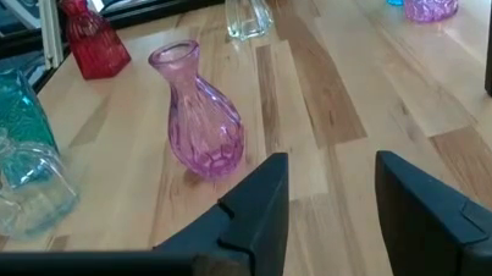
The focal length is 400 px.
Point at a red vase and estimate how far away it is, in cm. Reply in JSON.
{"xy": [101, 56], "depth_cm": 54.3}
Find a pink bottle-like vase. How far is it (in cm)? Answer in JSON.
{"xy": [205, 122], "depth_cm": 30.5}
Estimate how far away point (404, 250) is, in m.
0.082
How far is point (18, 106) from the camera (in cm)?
34.6
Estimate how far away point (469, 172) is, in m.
0.283
